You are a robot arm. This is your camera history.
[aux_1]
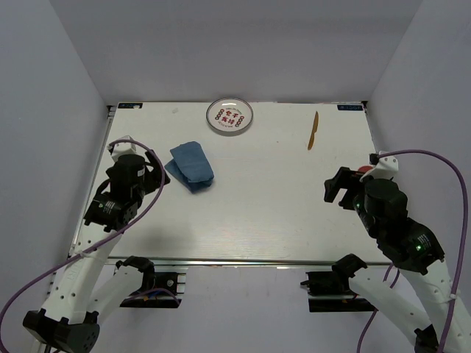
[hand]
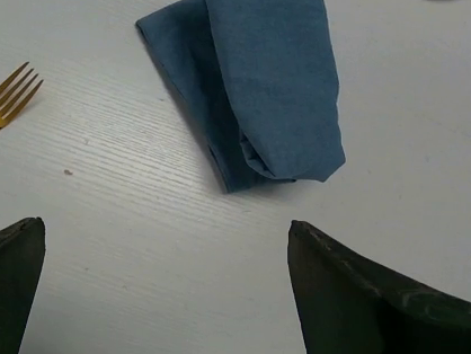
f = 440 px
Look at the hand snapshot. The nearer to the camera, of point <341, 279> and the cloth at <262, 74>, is point <341, 279>.
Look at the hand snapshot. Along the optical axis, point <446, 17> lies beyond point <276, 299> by 10 centimeters.
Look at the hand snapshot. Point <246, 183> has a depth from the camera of 39 centimeters.
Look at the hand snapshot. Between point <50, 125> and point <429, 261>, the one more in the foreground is point <50, 125>.
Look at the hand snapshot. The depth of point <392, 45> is 47 centimeters.
